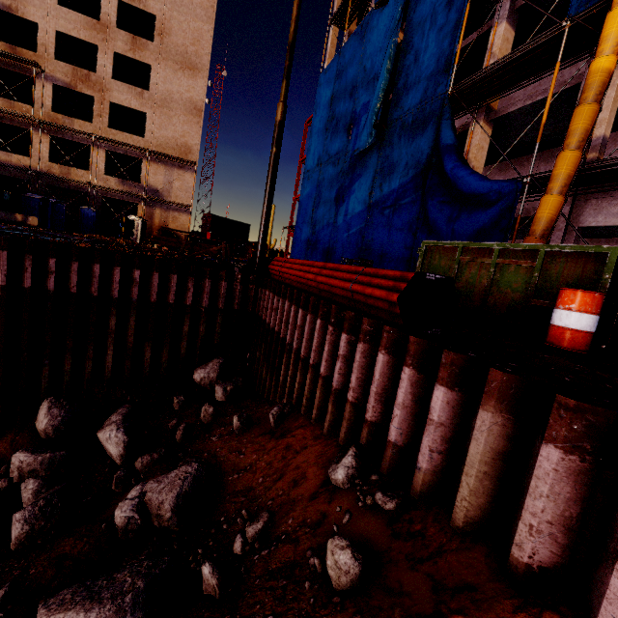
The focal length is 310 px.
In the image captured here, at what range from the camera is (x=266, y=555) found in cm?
360

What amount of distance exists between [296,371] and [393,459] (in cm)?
344

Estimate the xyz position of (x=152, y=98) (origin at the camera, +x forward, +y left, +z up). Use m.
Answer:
(27.88, 14.16, 18.95)

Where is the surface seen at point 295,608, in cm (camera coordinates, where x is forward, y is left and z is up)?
(278, 12, -269)

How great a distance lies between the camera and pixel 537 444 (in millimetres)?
2199

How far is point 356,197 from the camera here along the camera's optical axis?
17.4 m

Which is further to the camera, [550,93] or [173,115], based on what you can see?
[173,115]

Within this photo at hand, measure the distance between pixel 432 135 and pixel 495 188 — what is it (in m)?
4.59

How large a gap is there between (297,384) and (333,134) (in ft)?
66.6

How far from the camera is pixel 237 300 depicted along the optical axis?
10227 mm

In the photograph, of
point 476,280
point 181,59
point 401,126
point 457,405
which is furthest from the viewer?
point 181,59

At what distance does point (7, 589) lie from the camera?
12.6 feet

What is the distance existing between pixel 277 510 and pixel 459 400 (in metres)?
2.99

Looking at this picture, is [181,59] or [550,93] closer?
[550,93]

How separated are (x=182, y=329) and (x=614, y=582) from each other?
32.6ft

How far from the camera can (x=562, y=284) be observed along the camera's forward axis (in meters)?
5.40

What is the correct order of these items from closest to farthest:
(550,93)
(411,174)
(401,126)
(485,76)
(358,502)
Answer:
(358,502), (550,93), (485,76), (411,174), (401,126)

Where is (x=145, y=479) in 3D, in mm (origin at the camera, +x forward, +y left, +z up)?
(5973, 3164, -3294)

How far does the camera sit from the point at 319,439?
502cm

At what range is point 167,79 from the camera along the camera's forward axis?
1104 inches

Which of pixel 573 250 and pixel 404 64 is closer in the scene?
pixel 573 250

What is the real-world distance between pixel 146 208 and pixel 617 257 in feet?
108

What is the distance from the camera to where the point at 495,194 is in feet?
30.3
